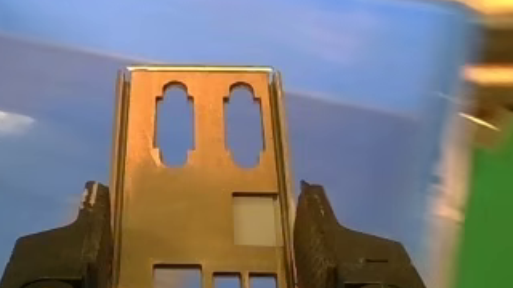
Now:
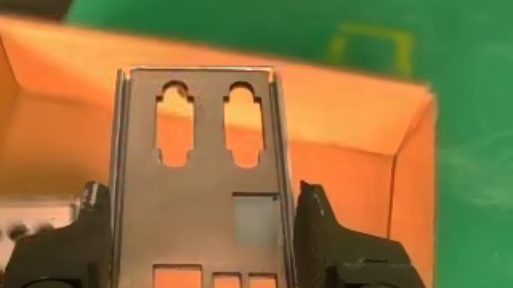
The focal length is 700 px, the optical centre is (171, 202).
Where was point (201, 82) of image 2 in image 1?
moved
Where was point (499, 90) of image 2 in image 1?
out of view
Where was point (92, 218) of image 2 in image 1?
on the gripper
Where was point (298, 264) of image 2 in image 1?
on the gripper
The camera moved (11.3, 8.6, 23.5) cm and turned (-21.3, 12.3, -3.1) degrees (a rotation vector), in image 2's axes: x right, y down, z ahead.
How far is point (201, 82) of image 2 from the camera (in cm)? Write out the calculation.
In image 1: it moved, so can't triangulate
Estimated depth ≈ 18.5 cm
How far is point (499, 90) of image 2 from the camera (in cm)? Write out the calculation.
In image 1: out of view, so can't triangulate
Estimated depth ≈ 32.3 cm
